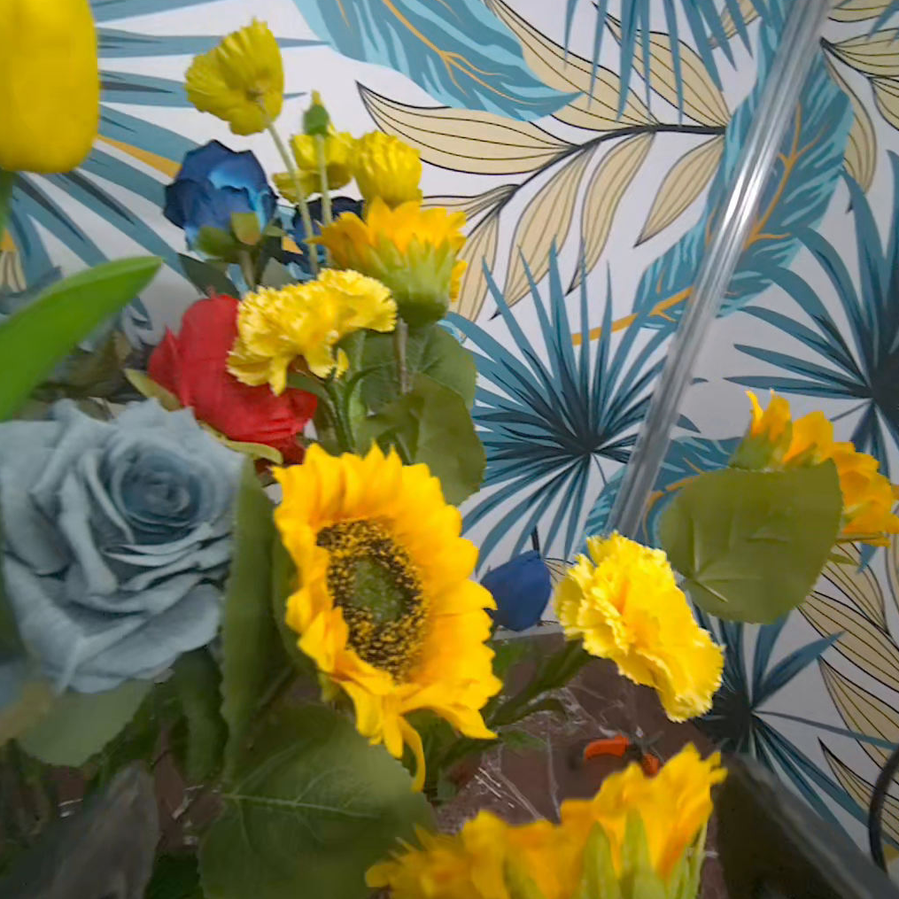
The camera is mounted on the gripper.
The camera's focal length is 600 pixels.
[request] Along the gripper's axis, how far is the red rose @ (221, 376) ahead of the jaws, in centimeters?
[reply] 17.4 centimeters
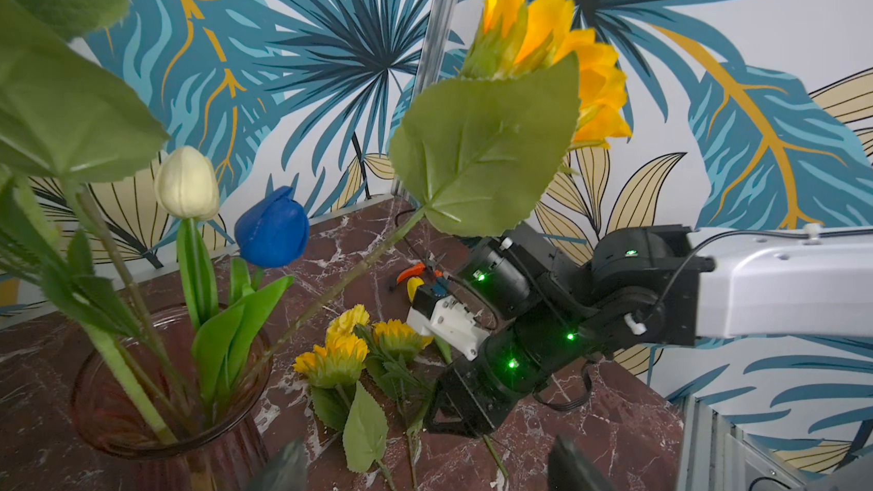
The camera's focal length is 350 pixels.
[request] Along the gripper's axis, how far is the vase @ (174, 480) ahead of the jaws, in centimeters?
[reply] 8.1 centimeters
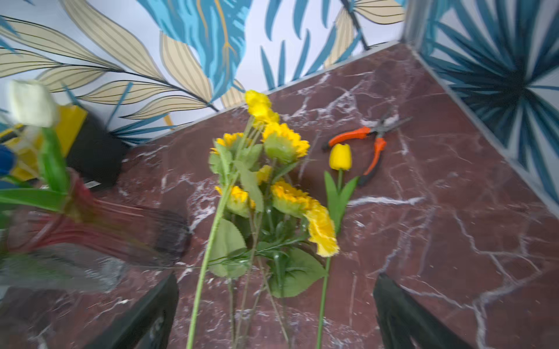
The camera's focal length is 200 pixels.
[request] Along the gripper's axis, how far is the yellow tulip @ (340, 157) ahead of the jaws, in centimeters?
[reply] 25.8 centimeters
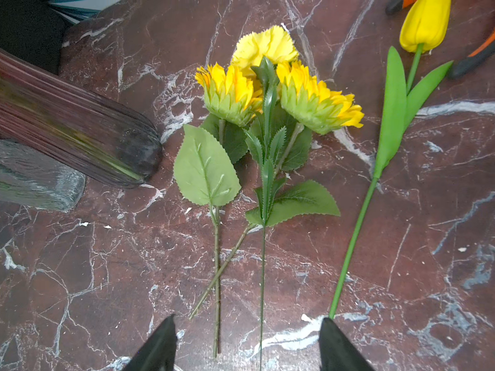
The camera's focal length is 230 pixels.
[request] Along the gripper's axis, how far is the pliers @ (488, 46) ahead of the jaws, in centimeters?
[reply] 17.2 centimeters
